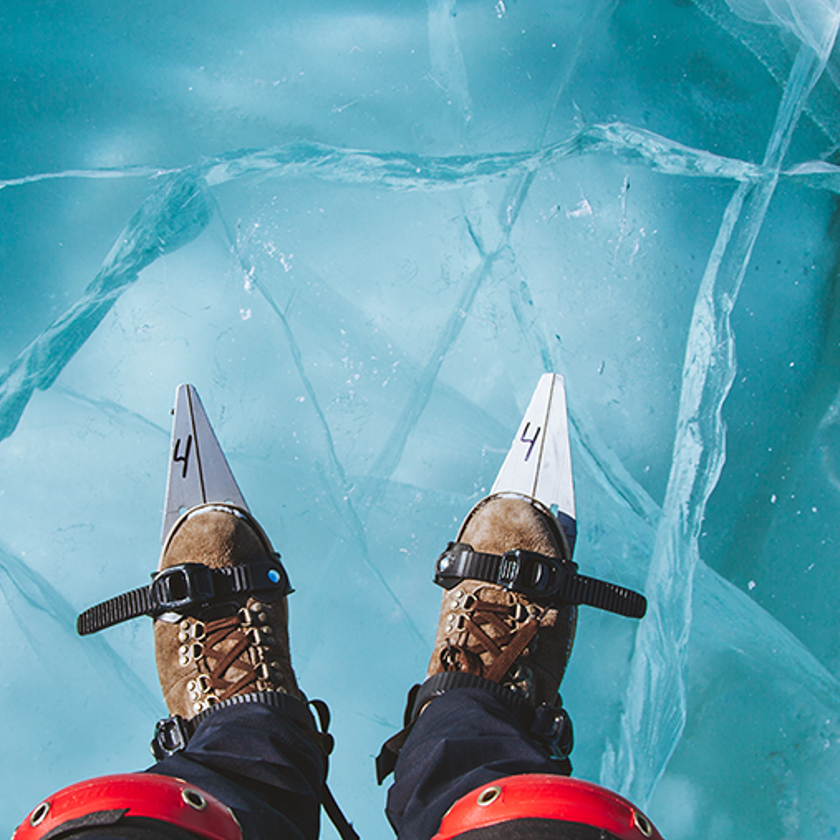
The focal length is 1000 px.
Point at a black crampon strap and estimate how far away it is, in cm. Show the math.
Pixel: (535, 579)
Endpoints: (436, 559), (646, 603)
Size in the image = sqrt((646 - 436)**2 + (603 - 559)**2) = 215 px
True size ~ 19.9 cm
Depth = focal length * true size / size in the image = 1000 * 19.9 / 215 = 92.6 cm
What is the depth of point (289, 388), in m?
1.054
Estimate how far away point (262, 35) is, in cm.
103.3
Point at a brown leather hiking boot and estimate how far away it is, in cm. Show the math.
Pixel: (221, 625)
Endpoints: (217, 704), (221, 506)
Size in the image = sqrt((221 - 217)**2 + (704 - 506)**2) = 198 px
True size ~ 18.2 cm
Depth = focal length * true size / size in the image = 1000 * 18.2 / 198 = 91.9 cm
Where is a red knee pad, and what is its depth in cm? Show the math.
Pixel: (130, 804)
Endpoints: (22, 819), (231, 812)
Size in the image = sqrt((231 - 22)**2 + (819 - 812)**2) = 209 px
True size ~ 13.1 cm
Depth = focal length * true size / size in the image = 1000 * 13.1 / 209 = 62.7 cm
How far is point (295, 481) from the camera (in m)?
1.070
